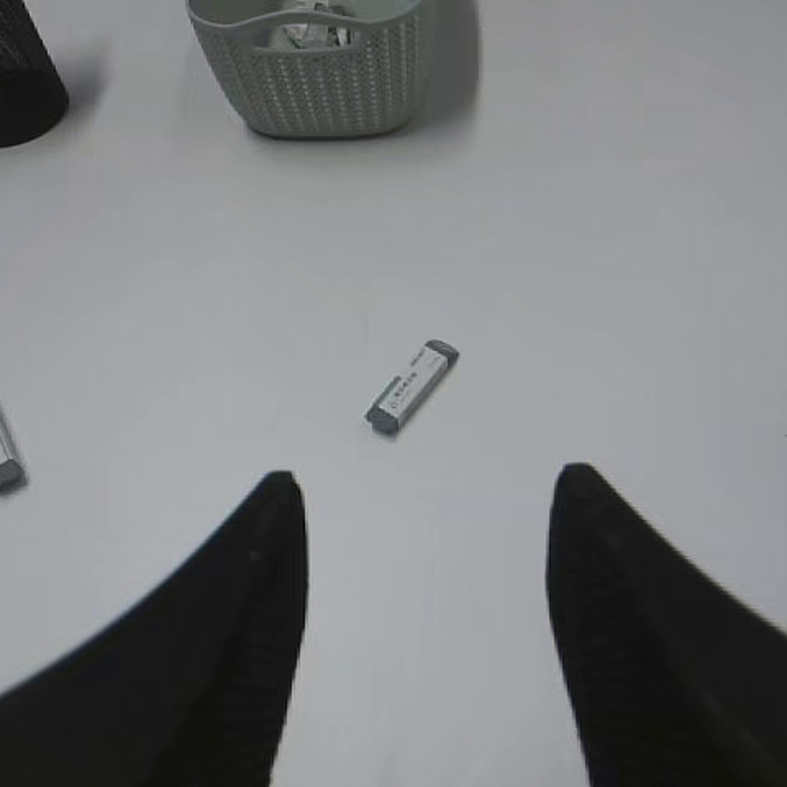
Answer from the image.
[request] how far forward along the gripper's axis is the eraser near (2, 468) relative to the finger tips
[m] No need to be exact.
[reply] 0.24 m
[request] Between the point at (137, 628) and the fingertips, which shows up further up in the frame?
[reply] The fingertips
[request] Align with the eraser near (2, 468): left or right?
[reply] Left
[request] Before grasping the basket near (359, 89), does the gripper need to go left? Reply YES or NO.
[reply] YES
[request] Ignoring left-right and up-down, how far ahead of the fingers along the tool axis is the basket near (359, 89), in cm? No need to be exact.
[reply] 42 cm
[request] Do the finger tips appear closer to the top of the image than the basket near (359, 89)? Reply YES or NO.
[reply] NO
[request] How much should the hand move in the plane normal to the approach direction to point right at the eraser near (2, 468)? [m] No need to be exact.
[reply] Left by 0.20 m, then down by 0.13 m
